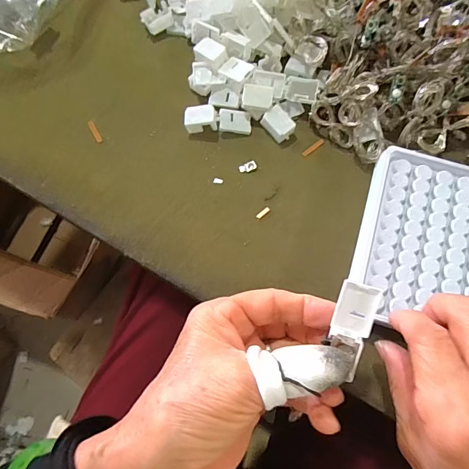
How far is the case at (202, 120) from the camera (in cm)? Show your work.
Endpoints: (183, 119), (217, 119)
True size ≈ 2.8 cm
Size in the image = 217 − 183 = 34 px
Focal length ≈ 360 px
Depth = focal length × true size ÷ size in the image = 360 × 2.8 ÷ 34 = 29.6 cm
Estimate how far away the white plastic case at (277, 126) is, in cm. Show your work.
Endpoints: (265, 112), (288, 139)
True size ≈ 3.0 cm
Size in the image = √((288 − 265)² + (139 − 112)²) = 35 px
Depth = focal length × true size ÷ size in the image = 360 × 3.0 ÷ 35 = 30.9 cm
